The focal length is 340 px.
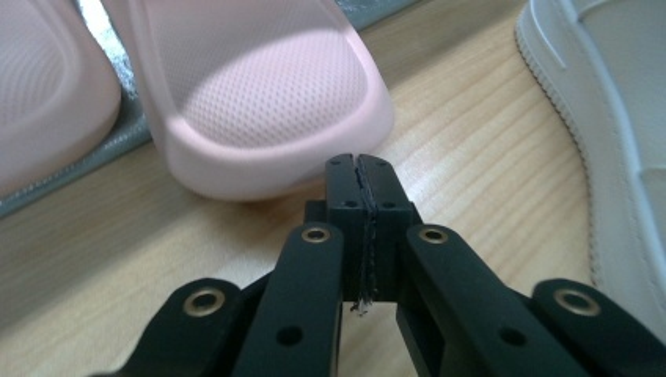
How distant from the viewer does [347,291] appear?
3.30 inches

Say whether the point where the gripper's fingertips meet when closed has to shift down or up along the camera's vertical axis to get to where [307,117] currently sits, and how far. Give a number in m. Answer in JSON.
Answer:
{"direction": "up", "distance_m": 0.019}

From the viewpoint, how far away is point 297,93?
0.376 ft

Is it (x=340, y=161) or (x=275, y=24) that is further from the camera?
(x=275, y=24)

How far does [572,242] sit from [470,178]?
0.156 ft

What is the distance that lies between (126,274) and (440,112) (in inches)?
6.07

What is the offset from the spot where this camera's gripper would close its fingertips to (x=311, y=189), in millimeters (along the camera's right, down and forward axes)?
(-13, 5, 33)

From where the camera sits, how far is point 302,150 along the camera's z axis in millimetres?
113

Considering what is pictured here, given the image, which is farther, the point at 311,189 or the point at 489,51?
the point at 489,51

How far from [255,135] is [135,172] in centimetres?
6.8

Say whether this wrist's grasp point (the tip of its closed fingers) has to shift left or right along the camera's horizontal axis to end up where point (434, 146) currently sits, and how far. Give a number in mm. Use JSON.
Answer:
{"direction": "right", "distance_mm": 43}

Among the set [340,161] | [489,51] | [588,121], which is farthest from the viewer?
[489,51]

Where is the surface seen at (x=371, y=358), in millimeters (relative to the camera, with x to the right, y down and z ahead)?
(13, 57, 113)

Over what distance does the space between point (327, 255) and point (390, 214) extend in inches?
0.78

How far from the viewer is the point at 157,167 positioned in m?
0.145

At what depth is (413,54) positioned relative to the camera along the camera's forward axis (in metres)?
0.193

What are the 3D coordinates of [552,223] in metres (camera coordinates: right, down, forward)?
(0.092, 0.015, 0.143)

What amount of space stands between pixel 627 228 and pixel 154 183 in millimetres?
180

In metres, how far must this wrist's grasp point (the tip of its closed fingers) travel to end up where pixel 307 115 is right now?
0.025

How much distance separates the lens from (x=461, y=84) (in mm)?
183

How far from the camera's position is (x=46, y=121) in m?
0.116

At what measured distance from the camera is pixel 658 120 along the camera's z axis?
11.7 centimetres

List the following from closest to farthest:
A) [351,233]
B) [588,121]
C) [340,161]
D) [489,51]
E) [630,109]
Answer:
[351,233] < [340,161] < [630,109] < [588,121] < [489,51]

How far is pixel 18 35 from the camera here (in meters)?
0.132

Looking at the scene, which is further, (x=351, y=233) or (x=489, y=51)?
(x=489, y=51)

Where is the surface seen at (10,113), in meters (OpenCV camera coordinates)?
(-0.108, -0.025, 0.113)

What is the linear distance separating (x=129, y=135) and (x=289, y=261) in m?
0.118
